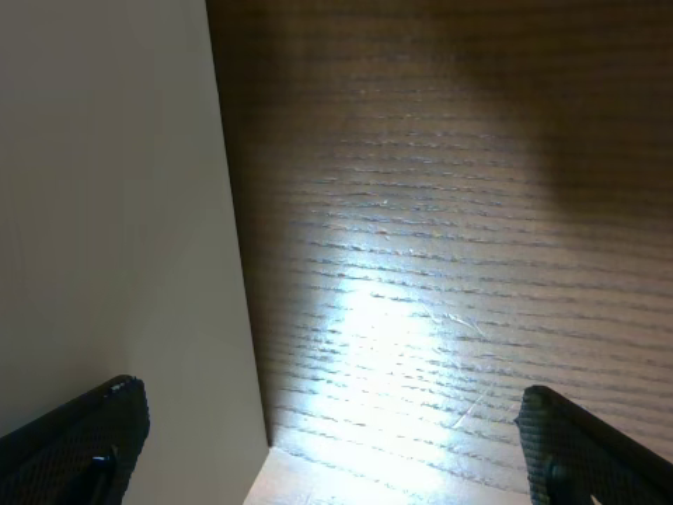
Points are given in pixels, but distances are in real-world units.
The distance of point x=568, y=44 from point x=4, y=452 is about 144mm.
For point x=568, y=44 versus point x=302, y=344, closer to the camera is point x=568, y=44.
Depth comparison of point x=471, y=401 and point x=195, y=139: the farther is point x=471, y=401.
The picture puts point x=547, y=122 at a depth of 122mm.
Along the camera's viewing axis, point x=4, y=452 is 64mm out.
